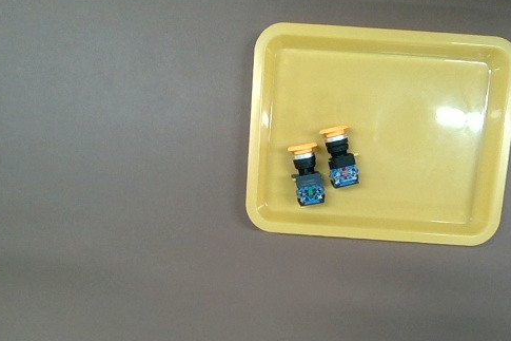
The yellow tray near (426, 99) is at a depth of 53.8 centimeters.
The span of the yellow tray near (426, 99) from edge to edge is 33.2 centimeters.
